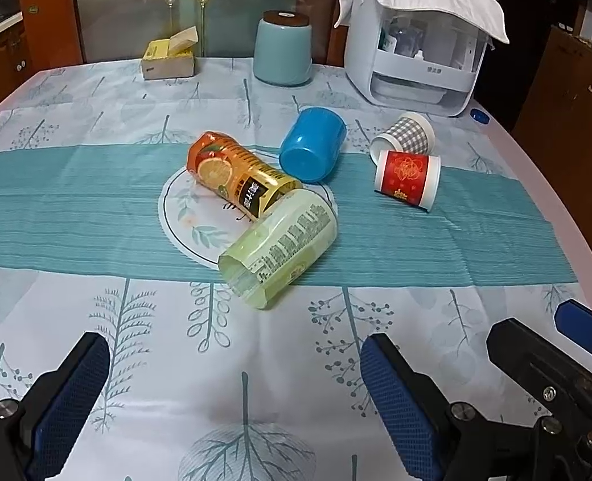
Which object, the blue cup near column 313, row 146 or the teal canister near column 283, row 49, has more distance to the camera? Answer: The teal canister
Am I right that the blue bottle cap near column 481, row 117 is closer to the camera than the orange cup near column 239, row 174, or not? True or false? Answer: False
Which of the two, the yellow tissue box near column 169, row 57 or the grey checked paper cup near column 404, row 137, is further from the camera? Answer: The yellow tissue box
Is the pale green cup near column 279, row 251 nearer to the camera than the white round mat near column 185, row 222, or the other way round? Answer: The pale green cup
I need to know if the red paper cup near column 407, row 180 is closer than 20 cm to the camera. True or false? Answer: False
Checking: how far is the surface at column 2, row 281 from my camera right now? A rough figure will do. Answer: 26 cm
